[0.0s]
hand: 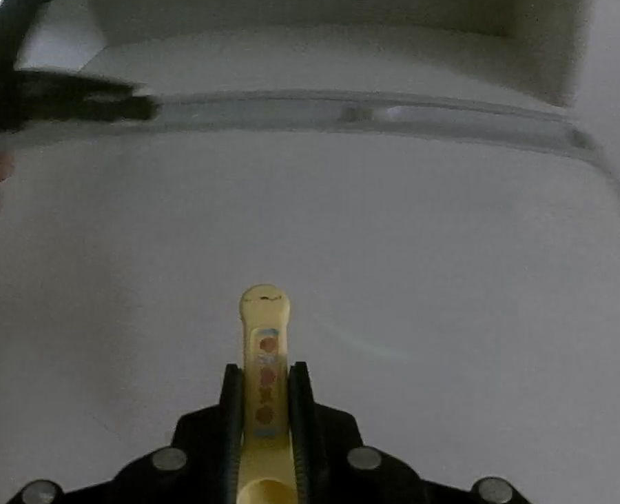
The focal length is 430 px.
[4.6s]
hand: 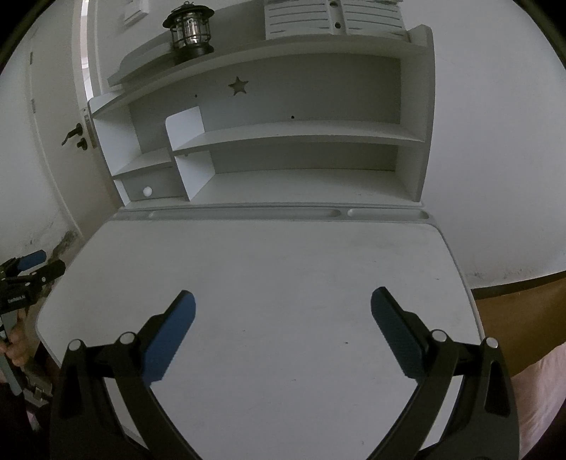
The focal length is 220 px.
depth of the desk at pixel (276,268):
28.1 cm
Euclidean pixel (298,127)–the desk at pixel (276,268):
27.4 cm
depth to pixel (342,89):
38.4 cm
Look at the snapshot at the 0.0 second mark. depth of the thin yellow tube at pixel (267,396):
11.6 cm
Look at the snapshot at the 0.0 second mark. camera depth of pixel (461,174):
22.5 cm
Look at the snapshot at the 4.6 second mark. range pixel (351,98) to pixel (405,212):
26.8 cm
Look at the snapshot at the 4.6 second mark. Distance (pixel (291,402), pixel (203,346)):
11.0 cm
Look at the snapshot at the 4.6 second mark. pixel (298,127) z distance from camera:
38.8 cm
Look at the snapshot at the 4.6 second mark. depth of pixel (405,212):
34.5 cm
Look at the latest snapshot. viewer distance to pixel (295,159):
51.0 cm
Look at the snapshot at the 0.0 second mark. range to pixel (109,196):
23.6 cm
